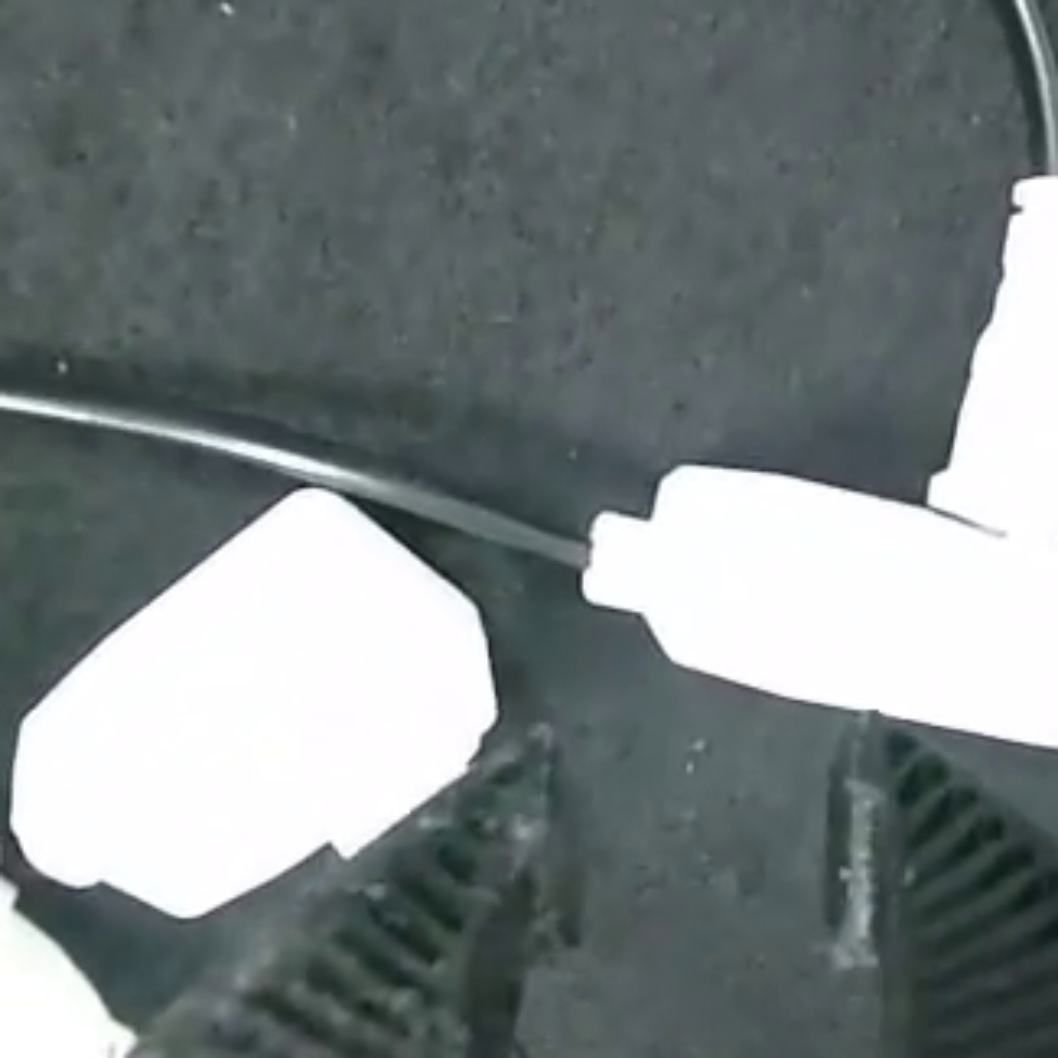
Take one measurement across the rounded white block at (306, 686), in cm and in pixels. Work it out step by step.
Actual span ~ 5.8 cm
Endpoints: (59, 881), (445, 577)
Span in pixels = sqrt((445 - 59)**2 + (881 - 577)**2) = 491 px
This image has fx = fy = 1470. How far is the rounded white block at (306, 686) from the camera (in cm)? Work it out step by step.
Distance from the camera = focal length * actual span / span in pixels = 1470 * 5.8 / 491 = 17.4 cm
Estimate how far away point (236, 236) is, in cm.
16.4
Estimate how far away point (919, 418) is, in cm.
17.6
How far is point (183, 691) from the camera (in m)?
0.162
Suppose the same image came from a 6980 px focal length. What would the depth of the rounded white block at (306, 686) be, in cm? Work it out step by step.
Distance from the camera = focal length * actual span / span in pixels = 6980 * 5.8 / 491 = 82.5 cm
